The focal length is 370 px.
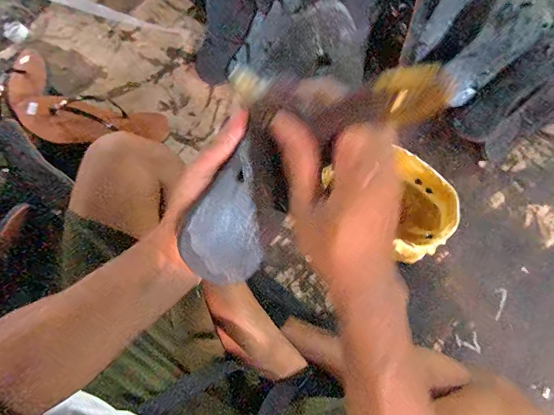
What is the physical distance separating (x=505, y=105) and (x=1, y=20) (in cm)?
101.6

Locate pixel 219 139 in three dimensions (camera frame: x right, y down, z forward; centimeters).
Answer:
(-4.3, -5.3, 28.8)

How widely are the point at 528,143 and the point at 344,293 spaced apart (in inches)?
22.70

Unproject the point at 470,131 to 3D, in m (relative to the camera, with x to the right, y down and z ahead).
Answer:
(0.326, -0.127, 0.595)

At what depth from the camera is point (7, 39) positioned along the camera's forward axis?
81.3cm

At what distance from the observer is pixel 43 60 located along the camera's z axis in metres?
0.757

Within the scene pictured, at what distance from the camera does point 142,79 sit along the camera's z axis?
748 mm

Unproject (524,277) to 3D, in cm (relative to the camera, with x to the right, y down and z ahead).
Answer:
(39.0, 11.1, 55.2)

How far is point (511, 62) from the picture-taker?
58.3 cm

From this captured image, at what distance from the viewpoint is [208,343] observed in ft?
1.499

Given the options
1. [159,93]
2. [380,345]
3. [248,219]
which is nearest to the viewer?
[380,345]

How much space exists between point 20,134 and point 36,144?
0.027m

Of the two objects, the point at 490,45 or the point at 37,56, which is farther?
the point at 37,56

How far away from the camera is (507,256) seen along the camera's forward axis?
0.568 metres

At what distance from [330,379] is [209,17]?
0.685 meters

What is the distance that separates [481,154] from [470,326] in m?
0.283

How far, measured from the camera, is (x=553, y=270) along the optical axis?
1.824ft

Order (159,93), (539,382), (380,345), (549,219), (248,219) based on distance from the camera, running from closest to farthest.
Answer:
(380,345), (248,219), (539,382), (549,219), (159,93)

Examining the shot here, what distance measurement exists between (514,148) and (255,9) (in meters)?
0.540

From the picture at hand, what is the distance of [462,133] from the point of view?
1.974 feet

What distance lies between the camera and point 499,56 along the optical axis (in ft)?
1.910

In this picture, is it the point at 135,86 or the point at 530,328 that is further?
the point at 135,86

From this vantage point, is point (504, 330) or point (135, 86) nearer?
point (504, 330)
